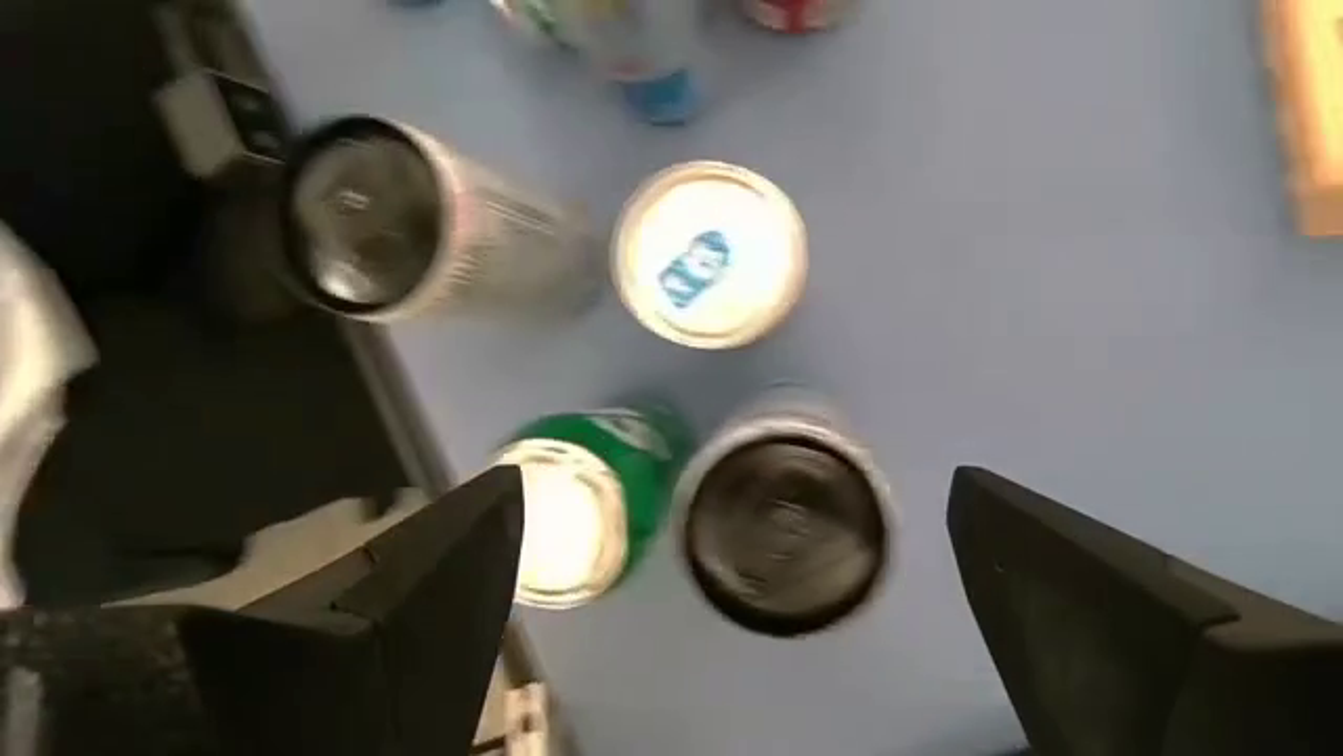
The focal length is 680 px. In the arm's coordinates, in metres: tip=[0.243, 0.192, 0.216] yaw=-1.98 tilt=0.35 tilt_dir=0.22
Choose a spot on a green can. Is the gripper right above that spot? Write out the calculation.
Green can: at (561, 505)
Going straight down, the gripper lands at: (775, 434)
Gap right in the image: about -0.067 m
Gap up in the image: about -0.027 m
Image right, in the arm's axes = (cos(yaw), sin(yaw)) = (cos(-1.98), sin(-1.98)) = (-0.398, -0.917)
Image up, in the arm's axes = (-sin(yaw), cos(yaw)) = (0.917, -0.398)
Move = gap right * image right + gap up * image up = -0.067 * (-0.398, -0.917) + (-0.027) * (0.917, -0.398) = (0.002, 0.072) m
New position = tip + move = (0.243, 0.192) + (0.002, 0.072) = (0.245, 0.264) m
Length of the move = sqrt(0.002^2 + 0.072^2) = 0.072 m
Lined up (within 0.02 m)? 0.072 >= 0.02, so no
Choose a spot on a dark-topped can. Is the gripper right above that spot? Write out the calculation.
Dark-topped can: at (783, 523)
Going straight down, the gripper lands at: (775, 434)
Gap right in the image: about 0.002 m
Gap up in the image: about -0.022 m
Image right, in the arm's axes = (cos(yaw), sin(yaw)) = (cos(-1.98), sin(-1.98)) = (-0.398, -0.917)
Image up, in the arm's axes = (-sin(yaw), cos(yaw)) = (0.917, -0.398)
Move = gap right * image right + gap up * image up = 0.002 * (-0.398, -0.917) + (-0.022) * (0.917, -0.398) = (-0.021, 0.007) m
New position = tip + move = (0.243, 0.192) + (-0.021, 0.007) = (0.222, 0.199) m
Length of the move = sqrt((-0.021)^2 + 0.007^2) = 0.022 m
Lined up (within 0.02 m)? 0.022 >= 0.02, so no
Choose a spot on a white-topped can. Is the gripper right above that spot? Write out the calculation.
White-topped can: at (706, 250)
Going straight down, the gripper lands at: (775, 434)
Gap right in the image: about -0.021 m
Gap up in the image: about 0.049 m
Image right, in the arm's axes = (cos(yaw), sin(yaw)) = (cos(-1.98), sin(-1.98)) = (-0.398, -0.917)
Image up, in the arm's axes = (-sin(yaw), cos(yaw)) = (0.917, -0.398)
Move = gap right * image right + gap up * image up = -0.021 * (-0.398, -0.917) + 0.049 * (0.917, -0.398) = (0.053, 0.000) m
New position = tip + move = (0.243, 0.192) + (0.053, 0.000) = (0.296, 0.192) m
Length of the move = sqrt(0.053^2 + 0.000^2) = 0.053 m
Lined up (within 0.02 m)? 0.053 >= 0.02, so no
